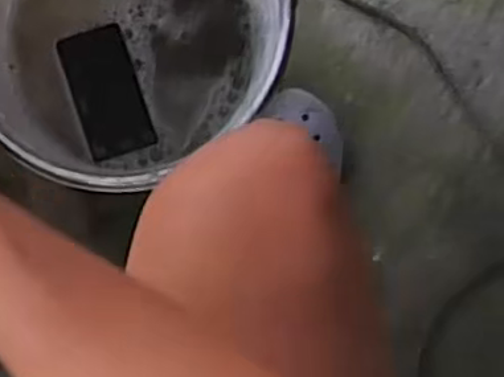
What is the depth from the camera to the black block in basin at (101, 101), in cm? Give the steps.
Edge pixels: (84, 30), (127, 155)
Physical size parallel to the image plane ≈ 13.9 cm
Size in the image = √((127 − 84)² + (155 − 30)²) = 132 px
Focal length ≈ 830 px
Depth = focal length × physical size ÷ size in the image = 830 × 13.9 ÷ 132 = 87.4 cm
